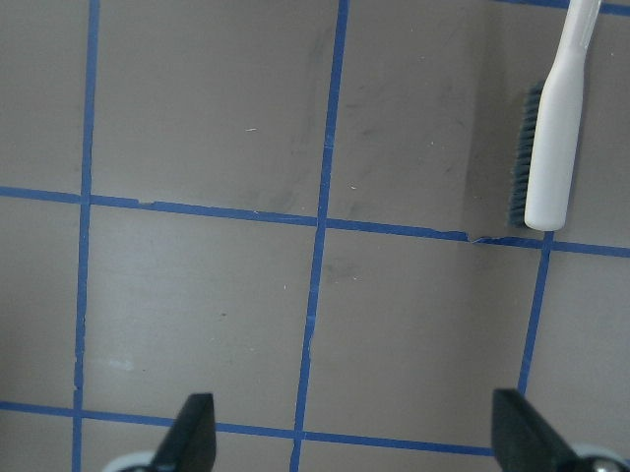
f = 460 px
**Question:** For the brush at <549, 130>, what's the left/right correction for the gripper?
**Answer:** Looks like 19.3 cm to the right.

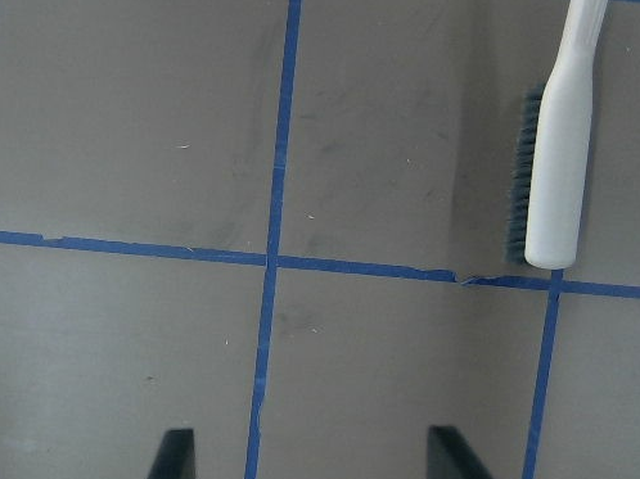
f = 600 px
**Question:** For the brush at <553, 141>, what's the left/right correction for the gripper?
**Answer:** Looks like 19.3 cm to the right.

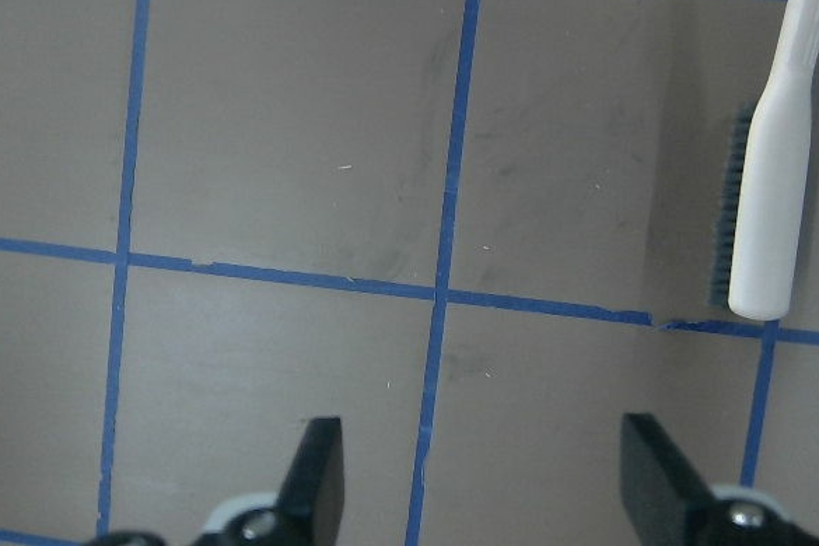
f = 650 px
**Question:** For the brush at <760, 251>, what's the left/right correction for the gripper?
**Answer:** Looks like 19.1 cm to the right.

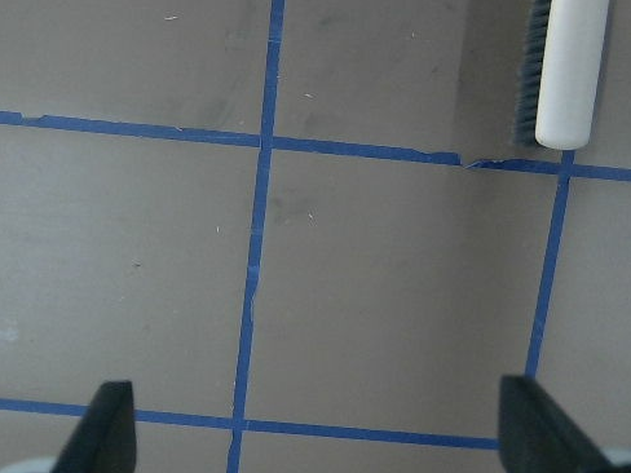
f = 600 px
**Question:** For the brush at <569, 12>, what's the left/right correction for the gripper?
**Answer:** Looks like 18.7 cm to the right.

